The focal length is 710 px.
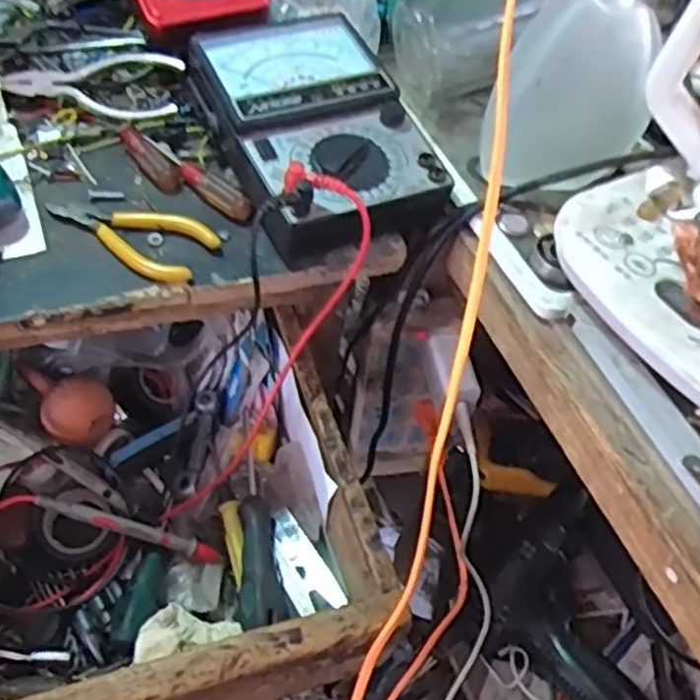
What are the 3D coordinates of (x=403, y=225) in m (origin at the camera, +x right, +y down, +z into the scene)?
(0.033, -0.079, 0.454)

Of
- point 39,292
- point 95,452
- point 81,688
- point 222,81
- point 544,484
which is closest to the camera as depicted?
point 81,688

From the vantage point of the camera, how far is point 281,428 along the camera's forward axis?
526 millimetres

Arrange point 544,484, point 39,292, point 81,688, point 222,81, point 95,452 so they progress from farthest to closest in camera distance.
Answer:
point 544,484 > point 95,452 > point 222,81 > point 39,292 > point 81,688

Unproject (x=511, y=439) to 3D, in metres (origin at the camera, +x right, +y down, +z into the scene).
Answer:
(0.164, 0.091, 0.742)

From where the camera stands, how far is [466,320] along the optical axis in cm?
35.0

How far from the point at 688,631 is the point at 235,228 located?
30.8cm

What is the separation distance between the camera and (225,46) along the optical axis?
1.458ft

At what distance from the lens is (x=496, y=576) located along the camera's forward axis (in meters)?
0.642

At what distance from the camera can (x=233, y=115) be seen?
0.409 meters

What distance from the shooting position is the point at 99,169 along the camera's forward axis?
0.440 m

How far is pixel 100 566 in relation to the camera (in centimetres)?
45.6

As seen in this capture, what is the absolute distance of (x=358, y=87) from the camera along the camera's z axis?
0.435m

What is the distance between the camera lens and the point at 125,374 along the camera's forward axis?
0.514m

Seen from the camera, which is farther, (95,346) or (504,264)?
(95,346)

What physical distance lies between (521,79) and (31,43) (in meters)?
0.335

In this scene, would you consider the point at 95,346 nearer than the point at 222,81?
No

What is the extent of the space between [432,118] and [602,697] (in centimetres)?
48.4

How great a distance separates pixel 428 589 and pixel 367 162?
44.2 cm

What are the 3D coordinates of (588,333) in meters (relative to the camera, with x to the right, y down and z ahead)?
(0.124, -0.009, 0.384)

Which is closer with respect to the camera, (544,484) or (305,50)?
(305,50)

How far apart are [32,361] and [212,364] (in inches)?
5.33

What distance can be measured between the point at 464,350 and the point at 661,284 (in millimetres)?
105
